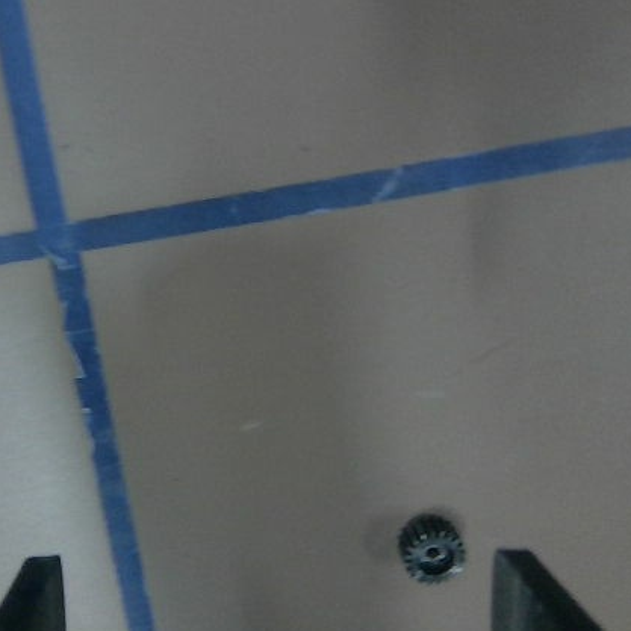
Lining my fingers up with the small black toothed bearing gear at (432, 547) takes a sideways move of 6.3 centimetres right.
The picture puts the small black toothed bearing gear at (432, 547) at a depth of 25.0 centimetres.
